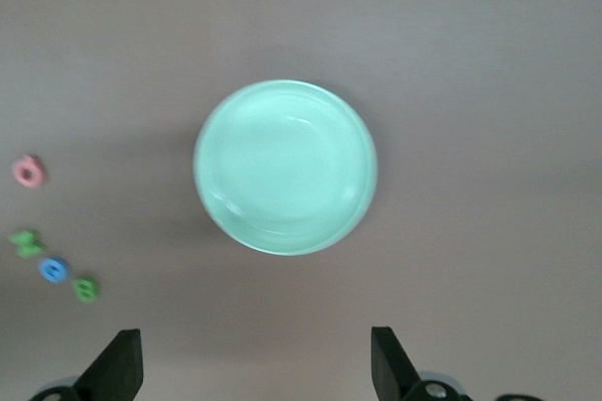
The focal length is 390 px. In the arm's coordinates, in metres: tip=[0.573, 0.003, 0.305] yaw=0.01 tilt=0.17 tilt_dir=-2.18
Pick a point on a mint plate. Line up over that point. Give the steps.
Mint plate: at (286, 166)
Spot straight below the gripper: (295, 178)
Gap right in the picture ≈ -0.010 m
Gap up in the picture ≈ 0.014 m
Picture right, in the arm's axes = (cos(yaw), sin(yaw)) = (cos(0.01), sin(0.01)) = (1.000, 0.010)
Picture up, in the arm's axes = (-sin(yaw), cos(yaw)) = (-0.010, 1.000)
Move = gap right × picture right + gap up × picture up = -0.010 × (1.000, 0.010) + 0.014 × (-0.010, 1.000) = (-0.010, 0.014) m
New position = tip + move = (0.573, 0.003) + (-0.010, 0.014) = (0.563, 0.017) m
Length of the move = √((-0.010)² + 0.014²) = 0.017 m
Lined up to begin with (within 0.02 m)? 0.017 < 0.02, so yes
